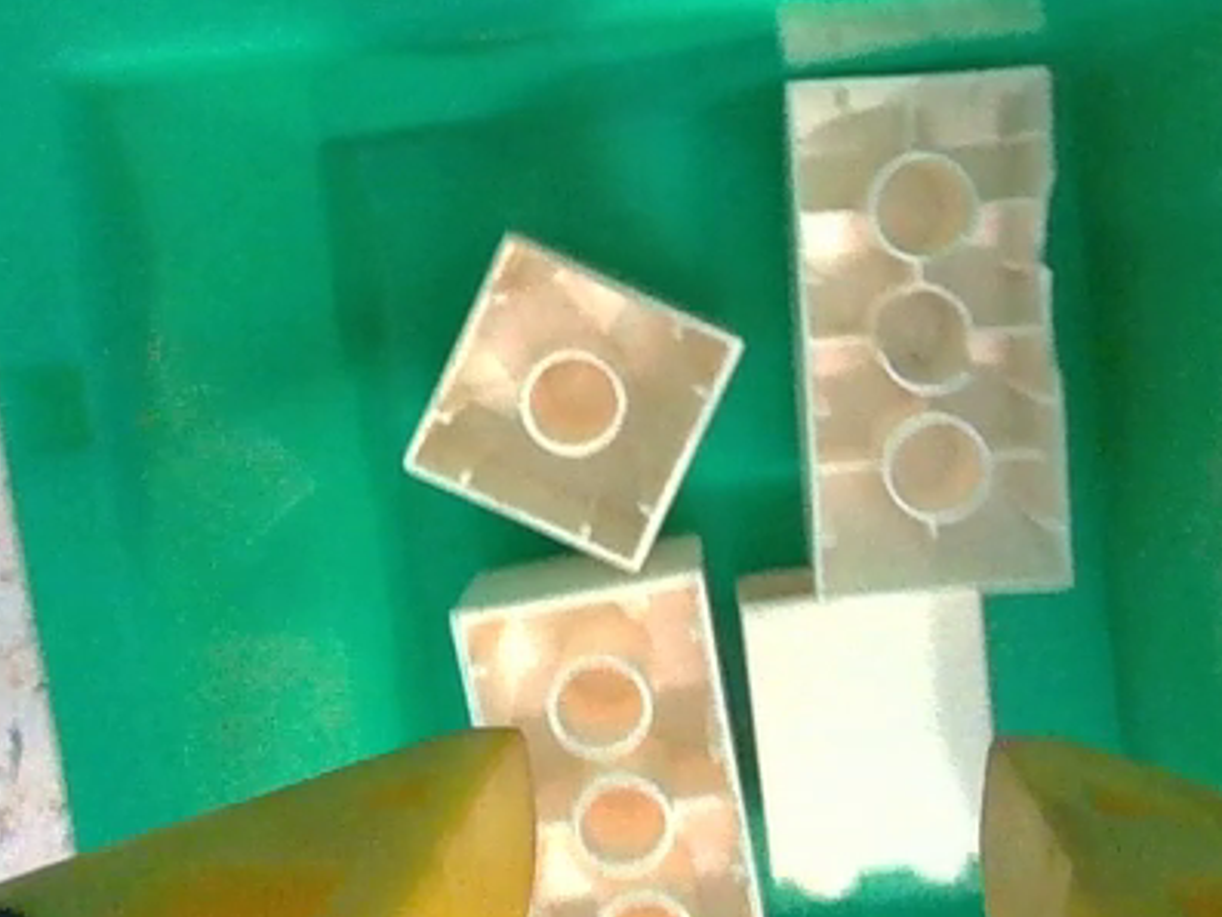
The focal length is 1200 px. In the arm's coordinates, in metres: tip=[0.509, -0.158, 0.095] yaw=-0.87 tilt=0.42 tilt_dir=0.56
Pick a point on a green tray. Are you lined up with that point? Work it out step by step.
Green tray: pixel (250, 146)
Spot straight below the gripper: (728, 595)
Offset right in the picture ≈ -0.050 m
Offset up in the picture ≈ 0.054 m
Picture right, in the arm's axes = (cos(yaw), sin(yaw)) = (cos(-0.87), sin(-0.87)) = (0.645, -0.764)
Picture up, in the arm's axes = (-sin(yaw), cos(yaw)) = (0.764, 0.645)
Move = offset right * picture right + offset up * picture up = -0.050 * (0.645, -0.764) + 0.054 * (0.764, 0.645) = (0.009, 0.073) m
Target = tip + move = (0.509, -0.158) + (0.009, 0.073) = (0.518, -0.085) m
Length of the move = sqrt(0.009^2 + 0.073^2) = 0.074 m
Lined up (within 0.02 m)? 0.074 >= 0.02, so no
